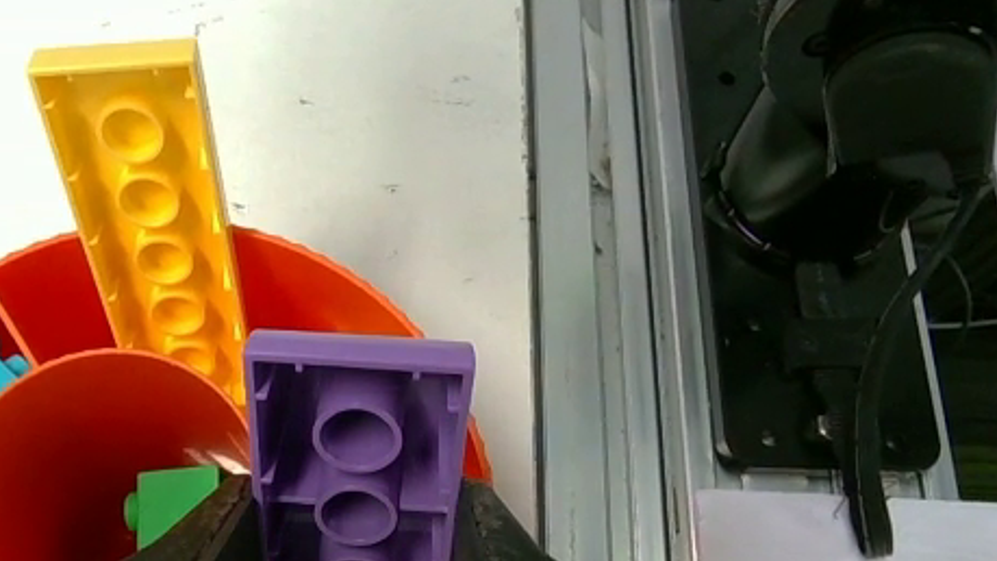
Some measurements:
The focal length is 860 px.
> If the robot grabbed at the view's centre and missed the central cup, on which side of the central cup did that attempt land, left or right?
right
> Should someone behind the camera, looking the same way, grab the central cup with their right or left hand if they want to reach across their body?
right
